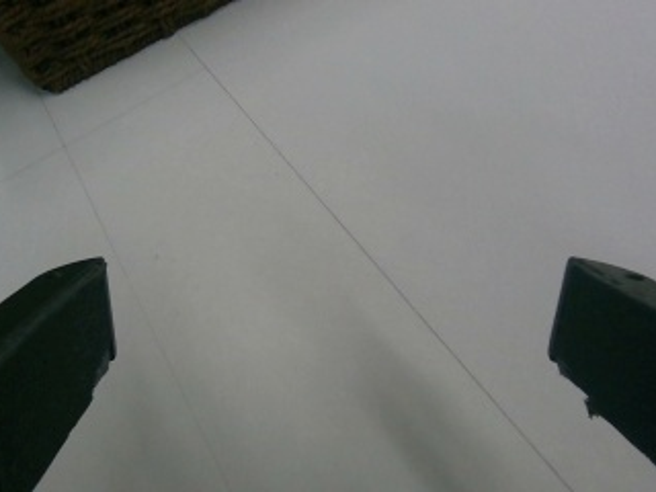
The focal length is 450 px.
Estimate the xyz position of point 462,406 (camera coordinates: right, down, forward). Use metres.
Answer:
(0.046, 0.056, 0.158)

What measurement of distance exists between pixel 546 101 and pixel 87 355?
0.734 ft

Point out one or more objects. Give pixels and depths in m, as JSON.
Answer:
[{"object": "basket", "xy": [80, 31], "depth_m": 0.240}]

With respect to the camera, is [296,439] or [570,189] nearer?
[296,439]

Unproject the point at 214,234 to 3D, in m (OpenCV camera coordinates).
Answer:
(-0.052, -0.005, 0.199)

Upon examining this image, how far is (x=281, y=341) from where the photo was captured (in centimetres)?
17.3

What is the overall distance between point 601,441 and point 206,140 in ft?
0.678

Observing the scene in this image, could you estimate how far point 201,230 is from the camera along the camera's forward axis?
0.201 metres

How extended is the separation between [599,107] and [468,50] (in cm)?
7.0

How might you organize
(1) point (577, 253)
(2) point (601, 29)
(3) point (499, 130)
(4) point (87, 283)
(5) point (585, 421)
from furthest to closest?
(2) point (601, 29)
(3) point (499, 130)
(1) point (577, 253)
(5) point (585, 421)
(4) point (87, 283)

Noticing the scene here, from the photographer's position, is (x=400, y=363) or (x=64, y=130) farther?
(x=64, y=130)

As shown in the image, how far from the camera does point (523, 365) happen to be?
163mm

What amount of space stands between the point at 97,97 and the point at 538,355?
0.857 ft

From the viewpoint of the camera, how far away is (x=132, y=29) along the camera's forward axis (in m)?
0.255

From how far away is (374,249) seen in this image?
0.622ft

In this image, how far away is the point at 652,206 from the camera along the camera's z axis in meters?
0.190

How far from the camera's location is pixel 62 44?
0.782 feet

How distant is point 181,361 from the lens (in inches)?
6.78
